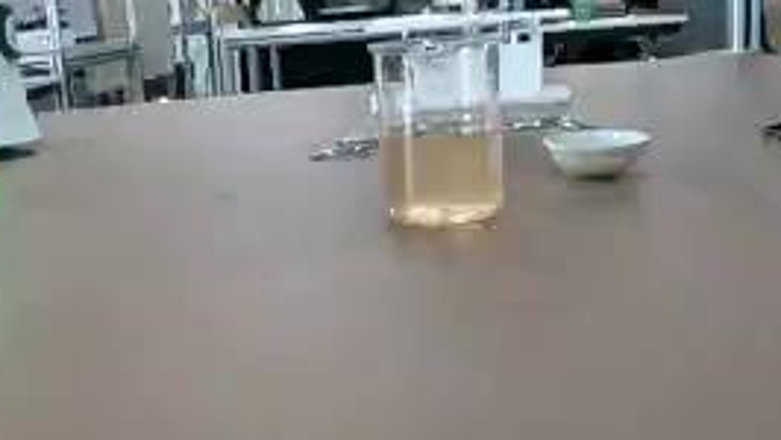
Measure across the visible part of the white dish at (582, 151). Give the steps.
True span ≈ 5.7 cm
Edges: (550, 154), (641, 154)
Span in pixels = 641 − 550 = 91 px
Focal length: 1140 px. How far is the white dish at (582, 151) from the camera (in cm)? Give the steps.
Distance = focal length × true span / span in pixels = 1140 × 5.7 / 91 = 71.4 cm
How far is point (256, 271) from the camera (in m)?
0.57
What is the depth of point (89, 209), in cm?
79.9
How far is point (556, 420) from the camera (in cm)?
34.0
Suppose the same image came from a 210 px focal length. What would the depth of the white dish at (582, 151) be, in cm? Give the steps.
Distance = focal length × true span / span in pixels = 210 × 5.7 / 91 = 13.2 cm
